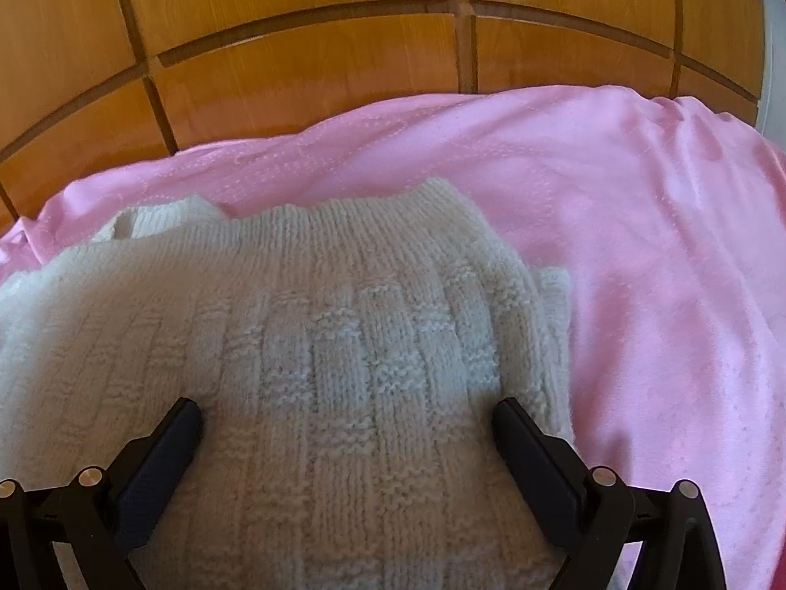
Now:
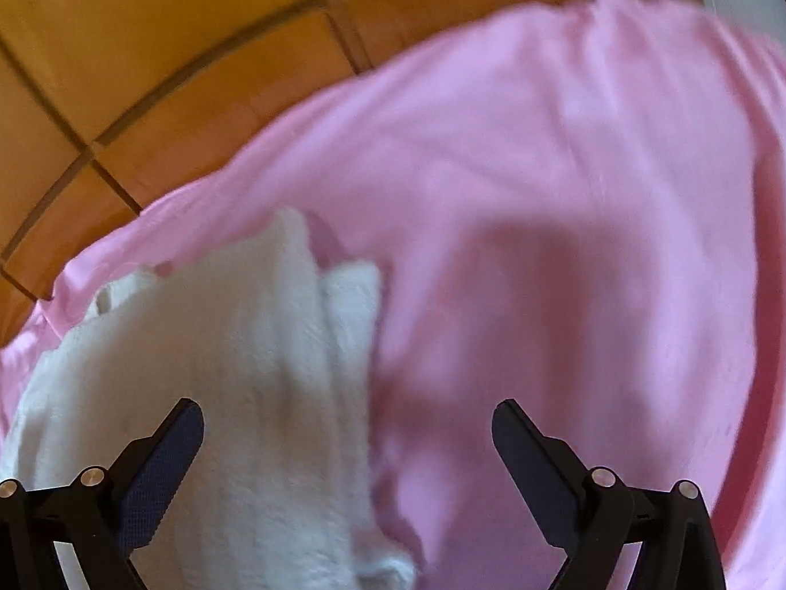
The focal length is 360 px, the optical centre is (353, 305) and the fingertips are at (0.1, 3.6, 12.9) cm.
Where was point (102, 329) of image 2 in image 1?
[117, 257]
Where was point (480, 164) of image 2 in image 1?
[610, 210]
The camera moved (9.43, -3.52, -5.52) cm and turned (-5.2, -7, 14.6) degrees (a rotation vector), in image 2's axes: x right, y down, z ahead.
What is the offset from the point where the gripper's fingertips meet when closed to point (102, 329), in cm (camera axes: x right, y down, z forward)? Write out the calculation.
In image 1: (117, 257)
Lens distortion: too large to triangulate
Depth by eye ≈ 25.2 cm
Right of the camera ≈ -21.4 cm
Down from the camera ≈ 2.1 cm
From the fingertips = (right, down, depth) − fingertips = (-21.4, 2.1, 25.2) − (0.1, 3.6, 12.9) = (-21.5, -1.5, 12.3) cm
If I closed now, would that point be between the fingertips? no
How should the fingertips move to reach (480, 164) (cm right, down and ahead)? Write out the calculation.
In image 1: (610, 210)
Lens distortion: too large to triangulate
Depth by eye ≈ 22.7 cm
Right of the camera ≈ 9.0 cm
Down from the camera ≈ -9.9 cm
From the fingertips = (right, down, depth) − fingertips = (9.0, -9.9, 22.7) − (0.1, 3.6, 12.9) = (8.9, -13.5, 9.8) cm
If I closed now, would that point be between the fingertips? no
